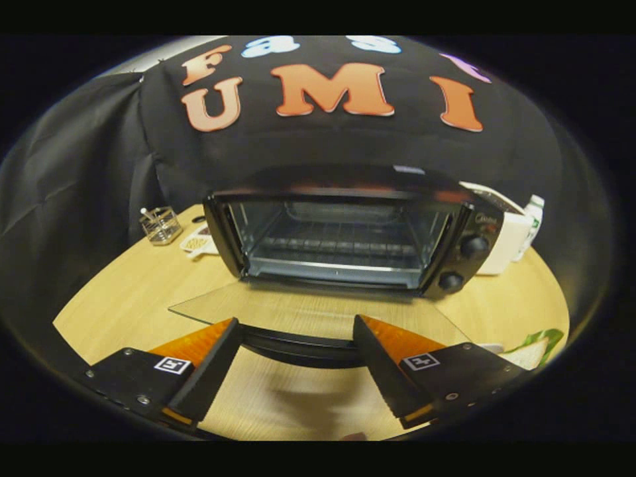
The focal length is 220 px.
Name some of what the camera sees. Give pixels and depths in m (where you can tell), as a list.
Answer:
- black toaster oven (483,225)
- bare wire rack (336,249)
- small clear holder (160,225)
- flat printed card (199,244): 0.523 m

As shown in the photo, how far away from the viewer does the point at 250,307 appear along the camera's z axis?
1.101 ft

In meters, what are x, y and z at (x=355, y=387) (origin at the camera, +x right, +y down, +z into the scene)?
(0.050, 0.200, 0.196)

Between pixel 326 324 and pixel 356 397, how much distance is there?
13.6 cm

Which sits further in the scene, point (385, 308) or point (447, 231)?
point (385, 308)

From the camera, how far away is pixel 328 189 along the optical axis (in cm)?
24.0

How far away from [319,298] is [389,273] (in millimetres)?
125

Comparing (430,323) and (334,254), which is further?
(334,254)

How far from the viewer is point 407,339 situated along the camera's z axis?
10.9cm

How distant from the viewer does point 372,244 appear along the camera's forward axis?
1.357 ft

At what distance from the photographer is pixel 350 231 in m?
0.45

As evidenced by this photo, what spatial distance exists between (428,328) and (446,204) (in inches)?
8.15

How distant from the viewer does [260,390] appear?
19.3 centimetres

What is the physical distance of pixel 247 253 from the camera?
1.160ft

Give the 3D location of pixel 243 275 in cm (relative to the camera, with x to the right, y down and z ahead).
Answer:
(-13.3, 7.7, 36.7)

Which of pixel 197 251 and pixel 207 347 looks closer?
pixel 207 347

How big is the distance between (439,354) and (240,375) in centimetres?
24.4

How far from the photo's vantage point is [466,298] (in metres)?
0.31
